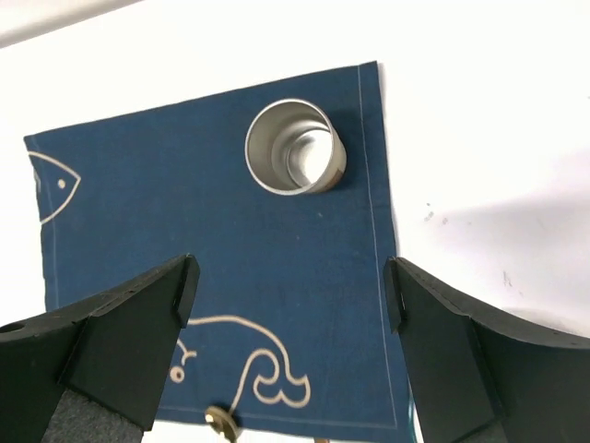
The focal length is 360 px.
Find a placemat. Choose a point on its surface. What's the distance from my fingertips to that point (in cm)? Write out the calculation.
Where the fingertips would meet: pixel (288, 265), depth ≈ 14.9 cm
Placemat: pixel (288, 345), depth ≈ 37.9 cm
Forward = object depth − fingertip depth = 37.9 − 14.9 = 23.0 cm
Right of the fingertips ≈ -1.0 cm
Down from the fingertips ≈ 11.4 cm
Total distance = √(forward² + right² + down²) = √(23.0² + (-1.0)² + 11.4²) = 25.7 cm
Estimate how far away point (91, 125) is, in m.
0.455
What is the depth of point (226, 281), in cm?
40.1
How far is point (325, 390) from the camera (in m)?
0.368
